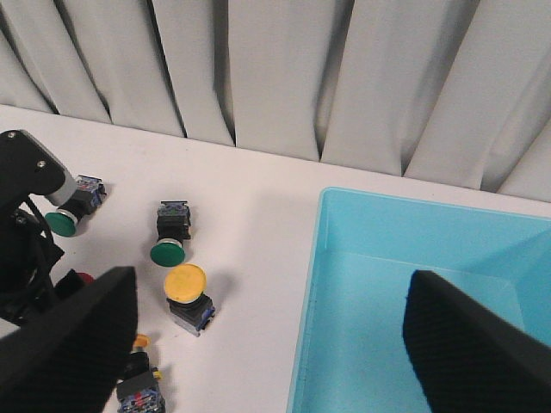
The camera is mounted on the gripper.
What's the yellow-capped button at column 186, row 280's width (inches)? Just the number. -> 1.5
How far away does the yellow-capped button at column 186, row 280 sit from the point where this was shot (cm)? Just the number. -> 39.2
